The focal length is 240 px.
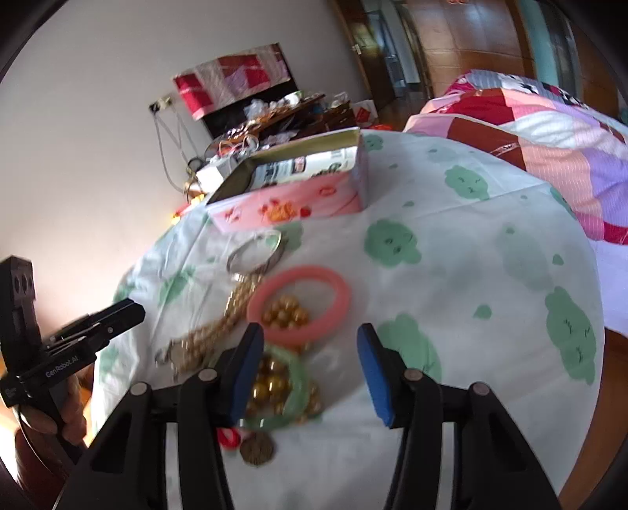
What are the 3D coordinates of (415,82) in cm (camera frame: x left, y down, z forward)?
(-195.0, -331.1, 300.9)

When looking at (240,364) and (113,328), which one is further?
(113,328)

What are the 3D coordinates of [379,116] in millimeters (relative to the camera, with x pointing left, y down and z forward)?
(-880, -1830, 2404)

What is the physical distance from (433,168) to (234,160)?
3.896ft

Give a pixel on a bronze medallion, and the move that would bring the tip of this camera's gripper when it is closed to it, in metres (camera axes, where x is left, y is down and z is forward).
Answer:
(257,447), offset (0.031, 0.074, -0.015)

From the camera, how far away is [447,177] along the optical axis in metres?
0.219

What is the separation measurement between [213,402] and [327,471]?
0.083 metres

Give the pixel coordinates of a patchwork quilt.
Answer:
[550,137]

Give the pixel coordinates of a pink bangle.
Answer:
[300,302]

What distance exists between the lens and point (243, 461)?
109 mm

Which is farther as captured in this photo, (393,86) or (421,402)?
(393,86)

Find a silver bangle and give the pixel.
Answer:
(255, 251)

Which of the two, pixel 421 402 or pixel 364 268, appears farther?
pixel 364 268

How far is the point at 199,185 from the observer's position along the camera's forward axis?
1.252 meters

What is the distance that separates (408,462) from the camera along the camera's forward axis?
40mm

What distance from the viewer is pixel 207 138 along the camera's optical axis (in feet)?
4.499

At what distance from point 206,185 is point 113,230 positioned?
0.683m

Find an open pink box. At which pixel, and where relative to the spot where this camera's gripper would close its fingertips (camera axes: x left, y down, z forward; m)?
[291, 200], offset (0.018, -0.107, 0.119)

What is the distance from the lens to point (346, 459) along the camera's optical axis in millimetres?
96

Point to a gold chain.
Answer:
[220, 330]

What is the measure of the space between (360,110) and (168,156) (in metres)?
1.994

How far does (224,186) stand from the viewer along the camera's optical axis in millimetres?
323

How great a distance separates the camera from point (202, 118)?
118.8 cm
